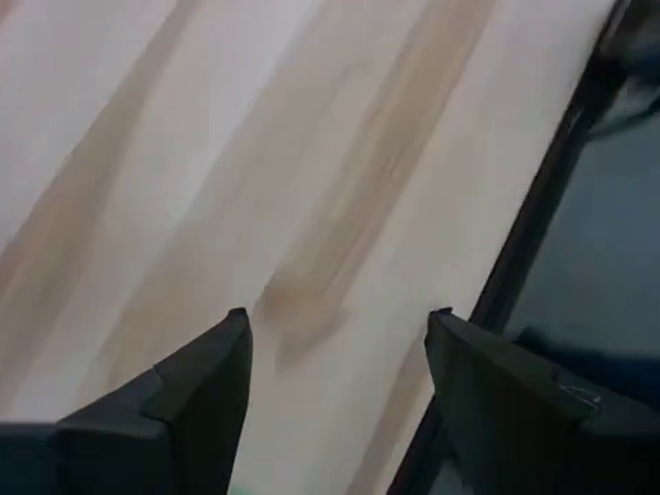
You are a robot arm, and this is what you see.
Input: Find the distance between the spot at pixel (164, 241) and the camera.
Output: 17.1 centimeters.
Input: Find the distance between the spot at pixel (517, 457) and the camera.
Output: 7.2 centimeters.
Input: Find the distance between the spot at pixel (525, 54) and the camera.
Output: 23.9 centimeters.
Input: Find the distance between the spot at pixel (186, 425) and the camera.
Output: 6.2 centimeters.
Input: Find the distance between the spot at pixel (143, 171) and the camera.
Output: 16.8 centimeters.
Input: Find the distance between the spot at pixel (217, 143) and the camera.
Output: 17.9 centimeters.
